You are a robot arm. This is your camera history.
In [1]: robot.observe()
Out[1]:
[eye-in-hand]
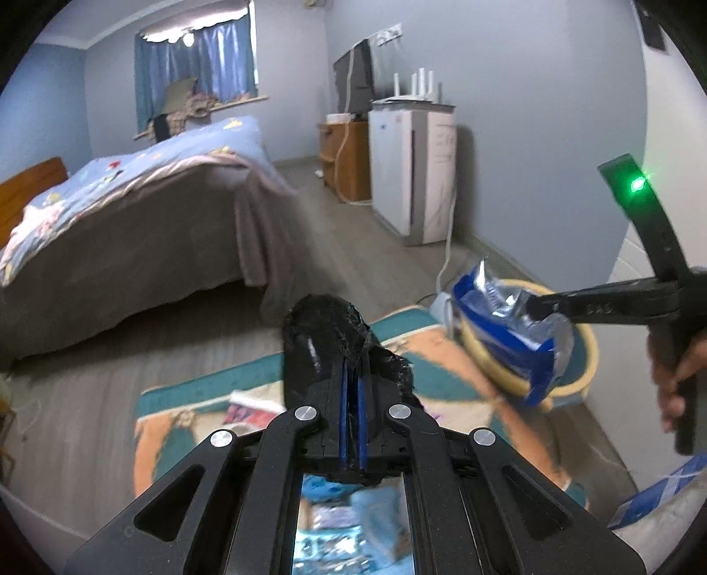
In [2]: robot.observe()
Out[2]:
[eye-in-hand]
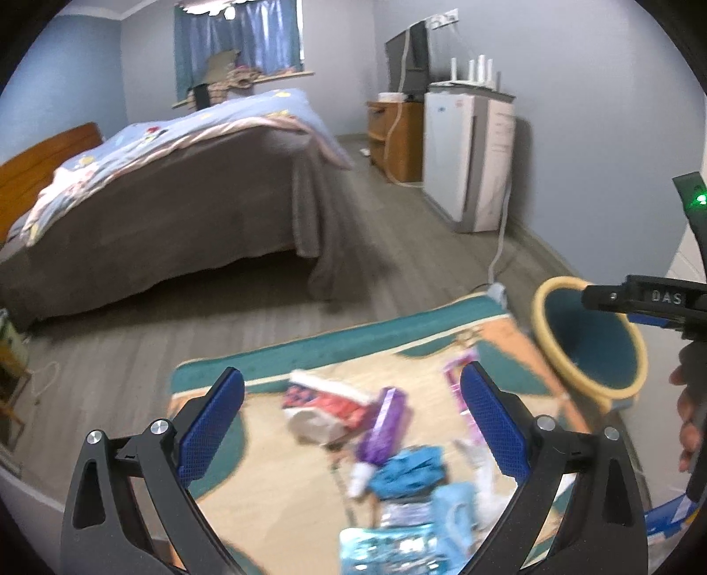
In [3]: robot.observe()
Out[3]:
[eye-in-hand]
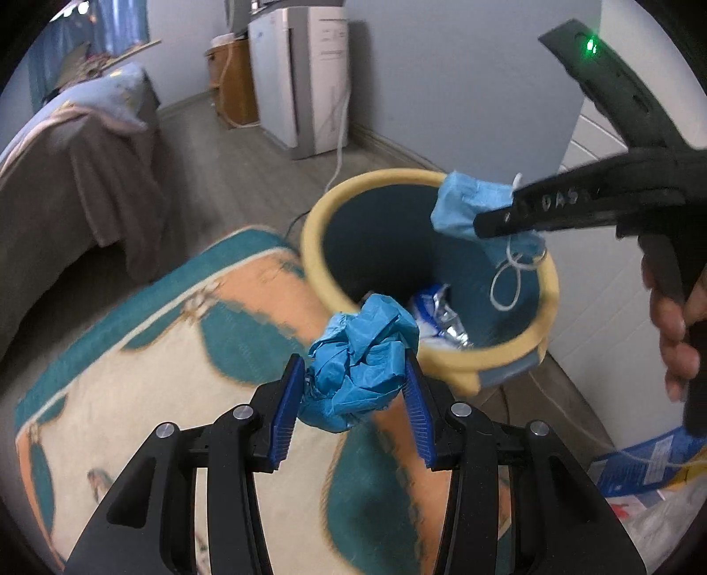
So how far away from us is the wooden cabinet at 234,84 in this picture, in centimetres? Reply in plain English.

The z-distance from the camera to the wooden cabinet at 234,84 is 98.4 centimeters.

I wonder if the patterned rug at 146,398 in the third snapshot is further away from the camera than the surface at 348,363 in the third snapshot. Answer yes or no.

yes

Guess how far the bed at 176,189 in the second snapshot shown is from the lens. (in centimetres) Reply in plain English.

The distance from the camera to the bed at 176,189 in the second snapshot shown is 57.7 centimeters.

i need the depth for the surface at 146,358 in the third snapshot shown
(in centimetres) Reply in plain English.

In camera coordinates, the surface at 146,358 in the third snapshot shown has a depth of 19.4 centimeters.

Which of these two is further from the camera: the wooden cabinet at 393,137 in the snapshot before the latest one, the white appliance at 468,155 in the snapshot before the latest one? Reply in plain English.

Of the wooden cabinet at 393,137 in the snapshot before the latest one and the white appliance at 468,155 in the snapshot before the latest one, the one farther from the camera is the wooden cabinet.

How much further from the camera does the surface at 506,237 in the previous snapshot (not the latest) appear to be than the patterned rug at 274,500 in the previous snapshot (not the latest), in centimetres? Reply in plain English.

The range offset of the surface at 506,237 in the previous snapshot (not the latest) beyond the patterned rug at 274,500 in the previous snapshot (not the latest) is 81.3 centimeters.

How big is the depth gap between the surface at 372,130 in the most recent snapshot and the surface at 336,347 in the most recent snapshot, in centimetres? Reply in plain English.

The distance from the camera to the surface at 372,130 in the most recent snapshot minus the distance to the surface at 336,347 in the most recent snapshot comes out to 75.2 centimeters.

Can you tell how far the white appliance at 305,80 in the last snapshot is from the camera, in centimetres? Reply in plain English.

The white appliance at 305,80 in the last snapshot lies at roughly 66.2 centimeters from the camera.

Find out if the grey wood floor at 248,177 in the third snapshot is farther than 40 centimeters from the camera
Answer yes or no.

yes

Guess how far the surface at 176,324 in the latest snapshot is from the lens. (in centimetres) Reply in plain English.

From the look of it, the surface at 176,324 in the latest snapshot is 21.4 centimeters from the camera.

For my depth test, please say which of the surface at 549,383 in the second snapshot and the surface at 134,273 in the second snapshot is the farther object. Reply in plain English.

Checking the surface at 549,383 in the second snapshot against the surface at 134,273 in the second snapshot, the farther from the camera turns out to be the surface at 134,273 in the second snapshot.

